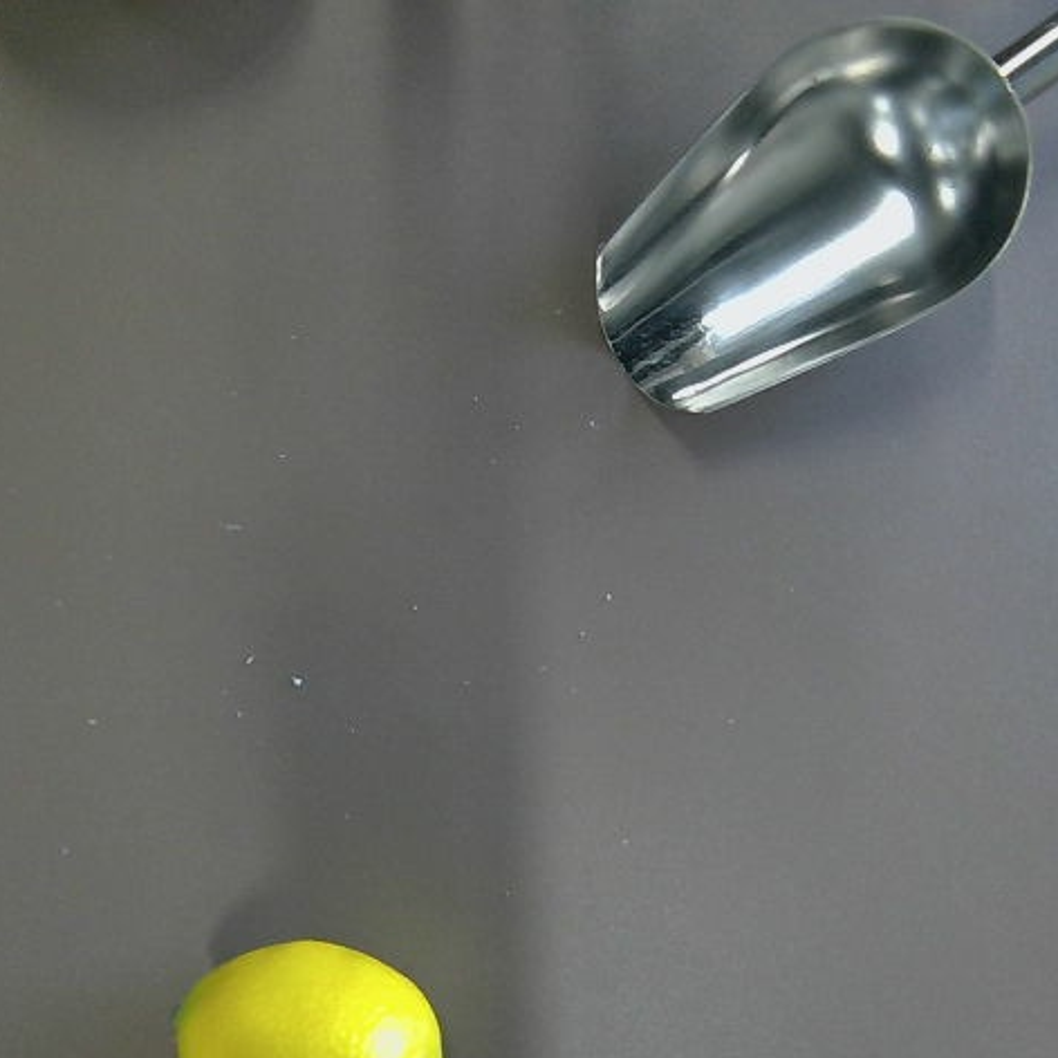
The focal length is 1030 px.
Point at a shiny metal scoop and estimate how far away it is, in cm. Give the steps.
Position in the image: (817, 211)
Endpoints: (774, 66), (980, 272)
Apparent span = √((980 − 774)² + (272 − 66)²) = 291 px
Real span ≈ 9.7 cm
Distance from the camera = focal length × real span / apparent span = 1030 × 9.7 / 291 = 34.3 cm
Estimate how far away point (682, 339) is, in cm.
36.5
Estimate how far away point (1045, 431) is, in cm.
36.9
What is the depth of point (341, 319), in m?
0.39
